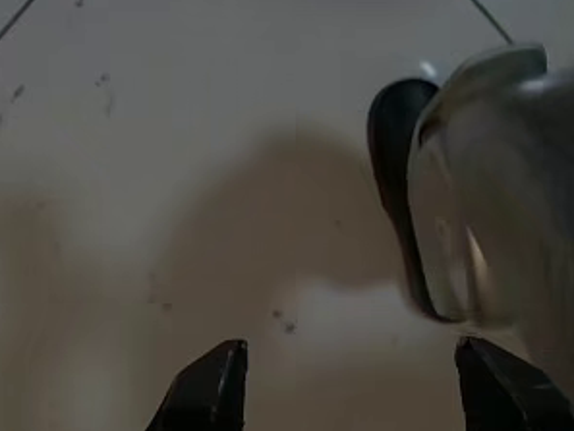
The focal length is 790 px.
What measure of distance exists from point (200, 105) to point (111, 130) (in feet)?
0.228

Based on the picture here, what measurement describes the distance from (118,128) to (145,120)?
21 millimetres

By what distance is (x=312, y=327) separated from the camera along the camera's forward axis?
623 mm

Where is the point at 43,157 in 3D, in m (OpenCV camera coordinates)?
(-0.182, -0.043, 0.605)

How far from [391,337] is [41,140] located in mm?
306

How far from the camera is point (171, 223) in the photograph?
61.2 cm

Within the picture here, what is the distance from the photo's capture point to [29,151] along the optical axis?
0.604 meters

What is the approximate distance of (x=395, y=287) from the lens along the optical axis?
614mm

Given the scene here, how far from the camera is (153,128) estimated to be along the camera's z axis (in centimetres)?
59.7

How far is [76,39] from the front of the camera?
585mm

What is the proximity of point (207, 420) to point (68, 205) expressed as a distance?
0.549 m

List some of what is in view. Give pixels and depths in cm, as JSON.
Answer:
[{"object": "tiled floor", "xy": [64, 99], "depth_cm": 59.5}]

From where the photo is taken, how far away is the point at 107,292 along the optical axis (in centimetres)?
62.4

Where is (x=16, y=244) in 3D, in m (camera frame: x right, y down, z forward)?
(-0.209, 0.023, 0.619)

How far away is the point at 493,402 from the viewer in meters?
0.095
